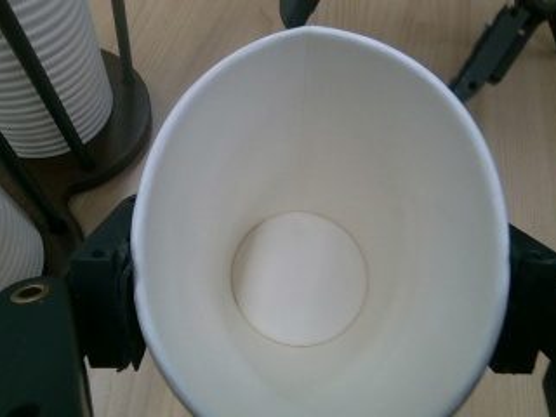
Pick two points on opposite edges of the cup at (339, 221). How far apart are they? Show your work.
Real span ≈ 7.0 cm
Opposite edges: (134, 221), (506, 221)
Apparent span = 506 - 134 = 372 px
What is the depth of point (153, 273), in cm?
7.4
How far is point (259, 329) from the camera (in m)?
0.129
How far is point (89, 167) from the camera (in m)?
0.202
